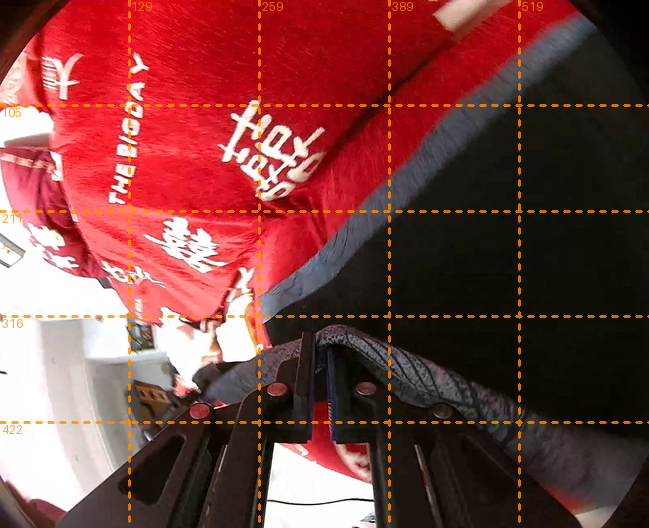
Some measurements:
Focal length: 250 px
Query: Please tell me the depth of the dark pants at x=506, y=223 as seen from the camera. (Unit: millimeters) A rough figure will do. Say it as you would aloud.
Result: One hundred thirty-one millimetres
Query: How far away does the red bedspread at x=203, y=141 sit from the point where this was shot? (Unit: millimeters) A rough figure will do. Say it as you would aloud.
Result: Two hundred eighty-seven millimetres
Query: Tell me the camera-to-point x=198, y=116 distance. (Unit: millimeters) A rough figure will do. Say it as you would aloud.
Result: Two hundred forty-two millimetres
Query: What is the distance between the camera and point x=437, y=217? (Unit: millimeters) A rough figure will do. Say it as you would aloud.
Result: One hundred seventy-nine millimetres
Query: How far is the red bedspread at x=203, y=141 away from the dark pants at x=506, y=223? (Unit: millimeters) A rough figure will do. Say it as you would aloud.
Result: Three hundred sixty-five millimetres
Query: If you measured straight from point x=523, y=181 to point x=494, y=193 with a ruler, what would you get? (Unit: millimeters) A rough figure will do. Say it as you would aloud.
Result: Twenty-five millimetres
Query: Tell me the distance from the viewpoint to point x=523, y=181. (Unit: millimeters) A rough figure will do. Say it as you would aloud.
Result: One hundred sixteen millimetres
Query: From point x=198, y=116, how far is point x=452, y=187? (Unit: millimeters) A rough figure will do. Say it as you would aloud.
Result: Three hundred one millimetres
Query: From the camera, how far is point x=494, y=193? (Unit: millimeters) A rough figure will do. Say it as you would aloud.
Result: One hundred thirty-five millimetres
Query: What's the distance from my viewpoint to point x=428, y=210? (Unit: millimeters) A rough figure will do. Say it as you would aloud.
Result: One hundred eighty-six millimetres
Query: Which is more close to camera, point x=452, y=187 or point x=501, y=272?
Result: Point x=501, y=272
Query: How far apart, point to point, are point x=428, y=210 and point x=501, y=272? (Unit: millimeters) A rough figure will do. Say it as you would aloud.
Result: Seventy-nine millimetres
